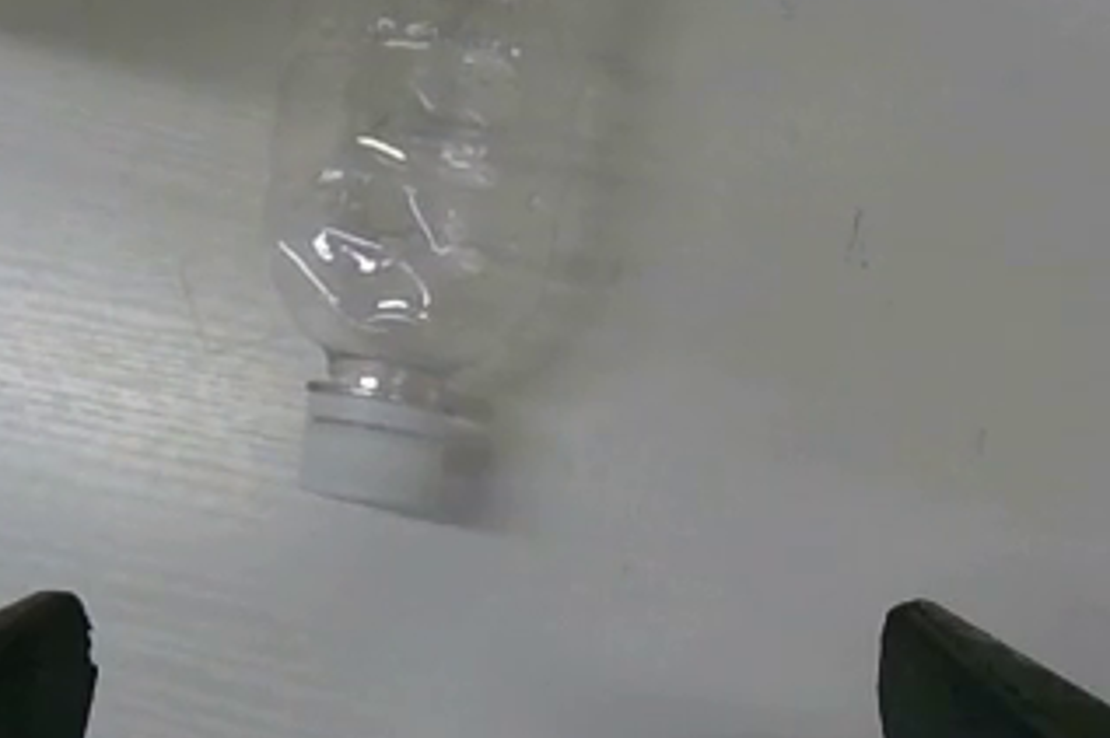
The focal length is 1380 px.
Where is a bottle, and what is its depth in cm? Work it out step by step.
Location: (435, 85)
Endpoints: (305, 42), (590, 78)
Apparent size = √((590 - 305)² + (78 - 42)²) = 287 px
True size ≈ 6.9 cm
Distance from the camera = focal length · true size / apparent size = 1380 · 6.9 / 287 = 33.2 cm
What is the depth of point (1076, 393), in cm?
32.1
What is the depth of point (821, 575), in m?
0.32
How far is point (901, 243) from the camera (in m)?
0.32
